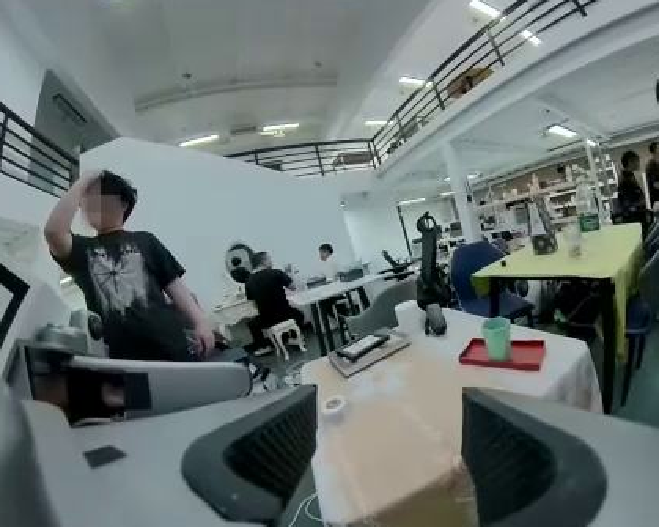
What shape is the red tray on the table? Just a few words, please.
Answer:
Flat and rectangular
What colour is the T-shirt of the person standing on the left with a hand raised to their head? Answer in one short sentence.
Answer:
The T-shirt is black with a pale grey design on the front.
How far into the scene is the spot at pixel <574, 104>, counting from the camera? Use m.
Answer:
2.01 metres.
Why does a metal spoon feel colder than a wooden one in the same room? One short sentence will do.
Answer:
Metal conducts heat away from your hand faster than wood does.
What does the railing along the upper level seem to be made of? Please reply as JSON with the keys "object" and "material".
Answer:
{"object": "railing", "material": "metal"}
Can you tell if the cup near <497, 337> is more than 0.6 metres away from the camera? (Y/N)
Answer:
N.
